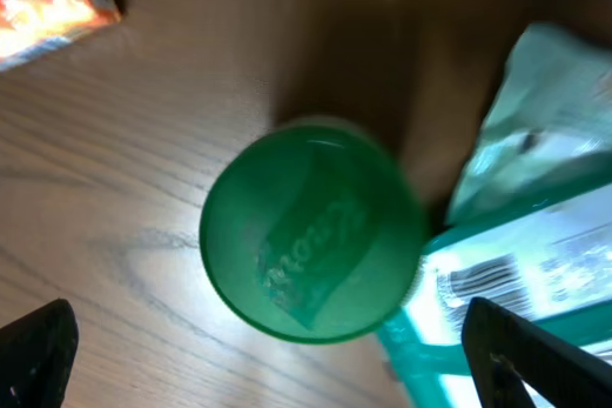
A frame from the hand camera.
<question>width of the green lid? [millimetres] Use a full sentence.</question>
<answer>In reality, the green lid is 64 millimeters wide.</answer>
